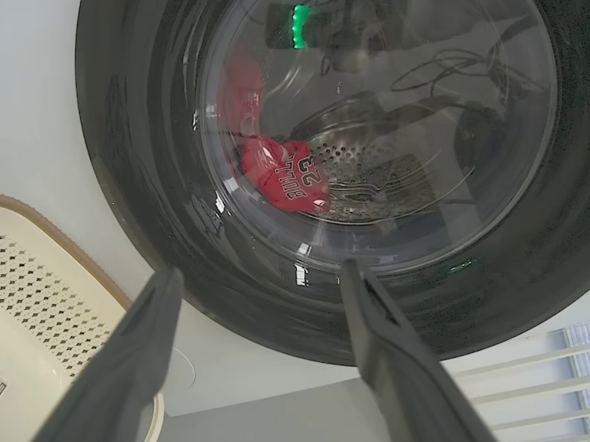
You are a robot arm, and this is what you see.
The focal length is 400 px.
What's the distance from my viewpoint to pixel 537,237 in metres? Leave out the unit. 0.35
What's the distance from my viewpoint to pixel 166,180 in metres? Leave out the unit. 0.34
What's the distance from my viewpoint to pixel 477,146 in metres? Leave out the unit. 0.36
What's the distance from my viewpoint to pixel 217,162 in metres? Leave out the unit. 0.38
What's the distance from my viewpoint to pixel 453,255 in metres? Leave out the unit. 0.37
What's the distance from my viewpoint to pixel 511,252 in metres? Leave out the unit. 0.36
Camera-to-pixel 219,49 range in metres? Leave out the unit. 0.32
